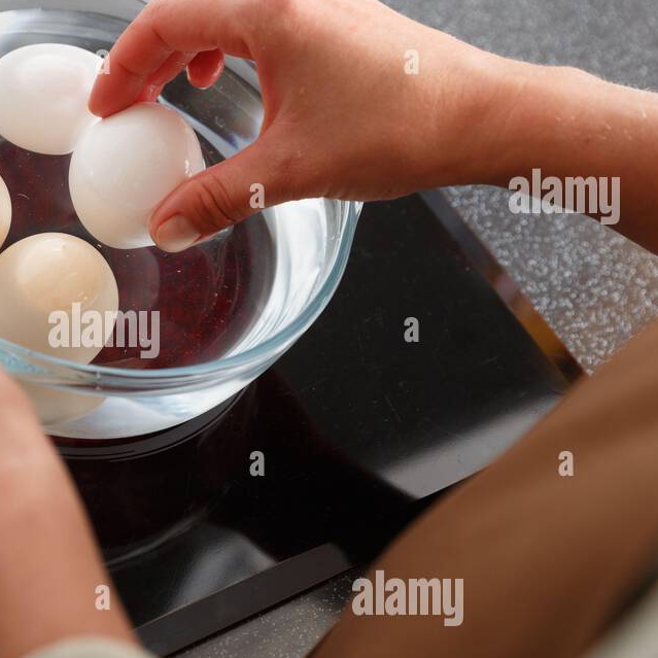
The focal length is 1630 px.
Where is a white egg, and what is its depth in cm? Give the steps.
Position in the image: (131, 171)
Edge pixels: (90, 233), (172, 109)
Apparent size = √((172 − 90)² + (233 − 109)²) = 149 px
Real size ≈ 4.8 cm
Depth = focal length × real size / apparent size = 1630 × 4.8 / 149 = 52.5 cm
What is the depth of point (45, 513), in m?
0.386
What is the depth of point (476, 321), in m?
0.561
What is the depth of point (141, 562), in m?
0.503
